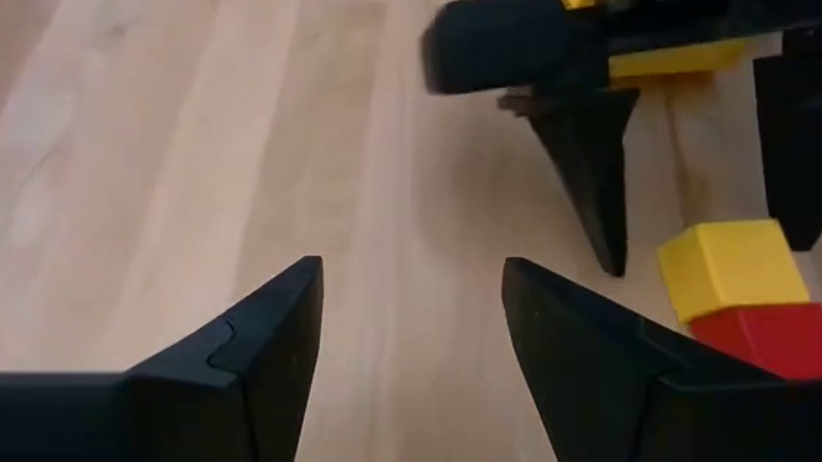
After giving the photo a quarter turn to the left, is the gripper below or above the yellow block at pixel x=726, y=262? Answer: below
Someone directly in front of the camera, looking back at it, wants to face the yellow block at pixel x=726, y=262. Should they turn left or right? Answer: left
